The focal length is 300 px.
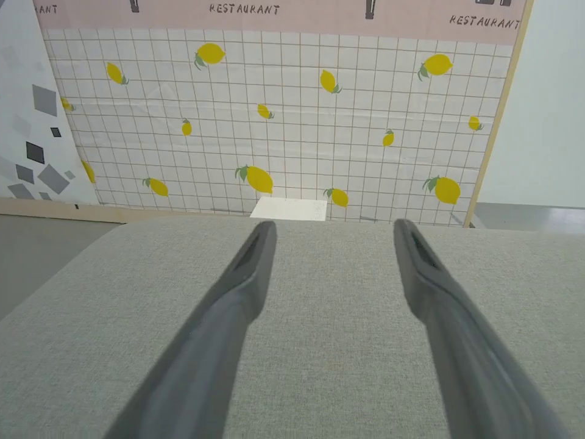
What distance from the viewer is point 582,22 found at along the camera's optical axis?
715 millimetres

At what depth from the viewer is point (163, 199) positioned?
1.029 metres

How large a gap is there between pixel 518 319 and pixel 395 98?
64.3 cm

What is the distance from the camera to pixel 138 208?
3.475 ft

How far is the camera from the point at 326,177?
897 millimetres

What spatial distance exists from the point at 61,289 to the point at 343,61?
2.357 ft

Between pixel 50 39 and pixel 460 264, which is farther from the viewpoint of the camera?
pixel 50 39

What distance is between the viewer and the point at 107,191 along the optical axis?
1.041 m

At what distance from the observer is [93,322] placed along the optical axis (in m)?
0.299

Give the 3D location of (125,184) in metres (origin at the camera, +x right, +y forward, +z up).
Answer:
(-0.540, 1.018, 0.116)

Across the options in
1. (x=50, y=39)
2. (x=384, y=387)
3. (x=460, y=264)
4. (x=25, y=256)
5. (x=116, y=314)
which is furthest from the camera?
(x=25, y=256)

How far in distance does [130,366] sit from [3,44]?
105.2cm

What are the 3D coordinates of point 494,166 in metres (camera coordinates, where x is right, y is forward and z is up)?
(0.687, 0.950, 0.180)

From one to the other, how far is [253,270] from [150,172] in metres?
1.004

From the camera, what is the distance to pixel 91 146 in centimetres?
95.9

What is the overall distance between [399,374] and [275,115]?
73.7 cm

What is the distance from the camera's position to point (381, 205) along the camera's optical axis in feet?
3.004

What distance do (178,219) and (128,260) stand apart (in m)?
0.106

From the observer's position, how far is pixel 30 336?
0.291m

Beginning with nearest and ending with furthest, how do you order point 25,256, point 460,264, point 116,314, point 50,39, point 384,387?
point 384,387 < point 116,314 < point 460,264 < point 50,39 < point 25,256

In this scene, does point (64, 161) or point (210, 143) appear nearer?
point (210, 143)

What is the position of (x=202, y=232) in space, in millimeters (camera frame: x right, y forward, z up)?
(-126, 432, -17)
